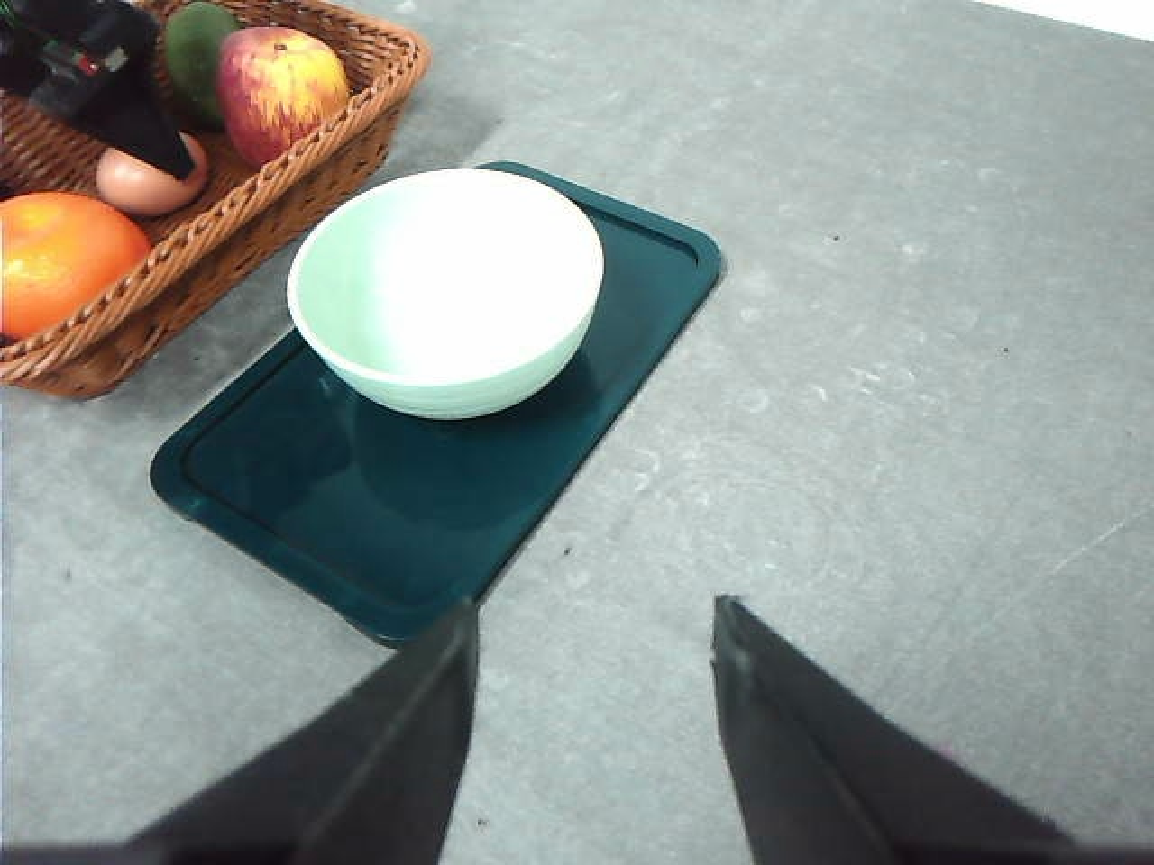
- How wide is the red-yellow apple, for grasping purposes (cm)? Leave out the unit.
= 7
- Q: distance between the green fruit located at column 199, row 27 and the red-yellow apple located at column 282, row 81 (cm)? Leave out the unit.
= 10
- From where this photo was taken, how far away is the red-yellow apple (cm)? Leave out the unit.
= 42
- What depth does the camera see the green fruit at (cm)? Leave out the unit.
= 47
